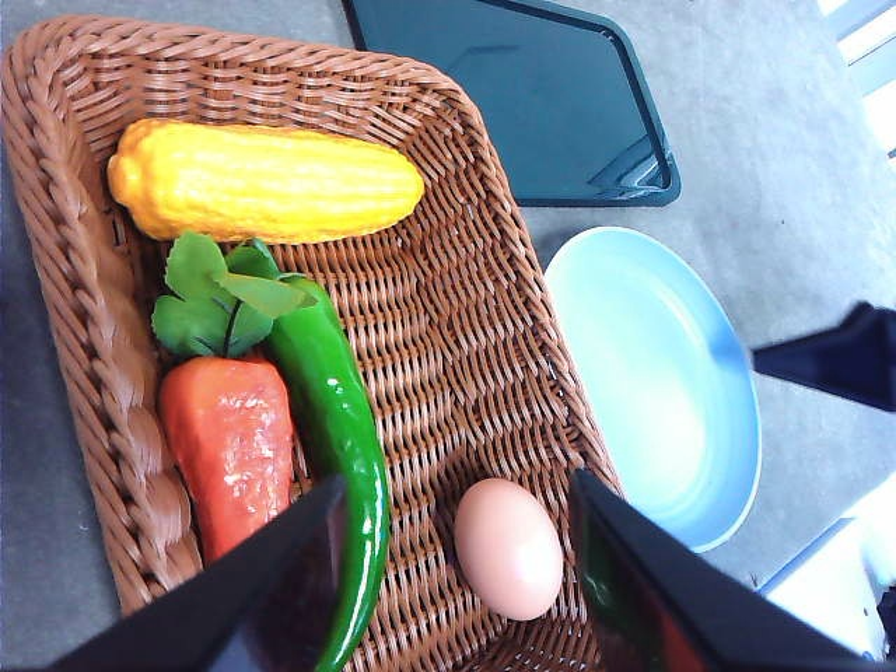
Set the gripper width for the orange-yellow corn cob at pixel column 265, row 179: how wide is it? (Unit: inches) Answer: 1.8 in.
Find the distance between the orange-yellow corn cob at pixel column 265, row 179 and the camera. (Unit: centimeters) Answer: 23.9 cm.
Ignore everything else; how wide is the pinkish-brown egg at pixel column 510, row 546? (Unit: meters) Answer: 0.044 m.
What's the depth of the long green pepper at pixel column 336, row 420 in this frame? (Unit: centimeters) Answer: 24.3 cm.
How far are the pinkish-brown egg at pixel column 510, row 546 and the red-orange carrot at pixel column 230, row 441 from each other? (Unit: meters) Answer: 0.120 m.
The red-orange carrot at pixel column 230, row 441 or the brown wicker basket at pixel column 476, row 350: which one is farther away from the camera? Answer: The brown wicker basket.
